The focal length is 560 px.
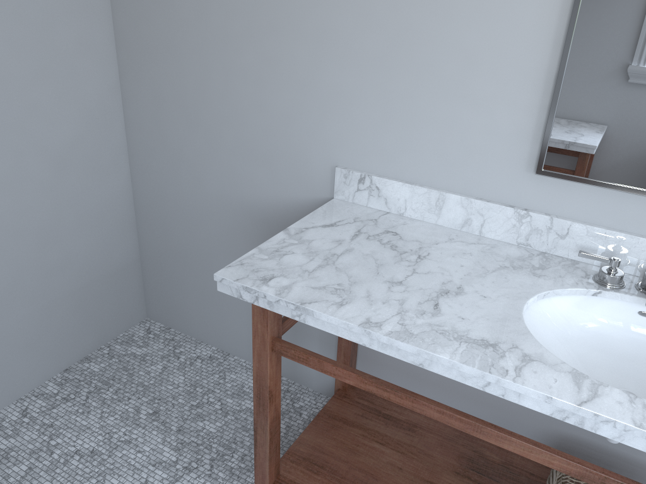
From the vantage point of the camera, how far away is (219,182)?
7.05 ft

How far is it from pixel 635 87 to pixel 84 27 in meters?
1.79

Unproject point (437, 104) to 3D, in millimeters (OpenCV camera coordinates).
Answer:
(329, -394, 1606)

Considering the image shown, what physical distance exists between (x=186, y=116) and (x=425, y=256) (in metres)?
1.11

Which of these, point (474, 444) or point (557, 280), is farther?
point (474, 444)

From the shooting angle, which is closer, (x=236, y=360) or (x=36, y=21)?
(x=36, y=21)

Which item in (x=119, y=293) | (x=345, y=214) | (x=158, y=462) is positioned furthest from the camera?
(x=119, y=293)

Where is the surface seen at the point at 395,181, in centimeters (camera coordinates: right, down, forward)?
(23, -19, 174)

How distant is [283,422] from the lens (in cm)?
214

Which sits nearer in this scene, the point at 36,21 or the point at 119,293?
the point at 36,21

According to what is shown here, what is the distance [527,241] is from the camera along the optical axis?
160 cm

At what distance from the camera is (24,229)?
2024mm

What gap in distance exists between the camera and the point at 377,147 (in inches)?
69.0

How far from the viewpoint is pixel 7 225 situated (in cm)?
196

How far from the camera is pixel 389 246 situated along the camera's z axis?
1.58 metres

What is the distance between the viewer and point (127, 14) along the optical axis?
6.79ft

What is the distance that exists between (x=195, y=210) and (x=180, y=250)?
0.23 metres

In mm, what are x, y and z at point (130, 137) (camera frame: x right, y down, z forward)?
(-795, -431, 2308)

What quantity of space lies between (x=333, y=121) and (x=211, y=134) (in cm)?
53

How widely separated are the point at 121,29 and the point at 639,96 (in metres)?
1.76

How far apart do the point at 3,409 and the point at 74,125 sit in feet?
3.67

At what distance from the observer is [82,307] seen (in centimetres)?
236

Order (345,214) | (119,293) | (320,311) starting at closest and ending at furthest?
1. (320,311)
2. (345,214)
3. (119,293)
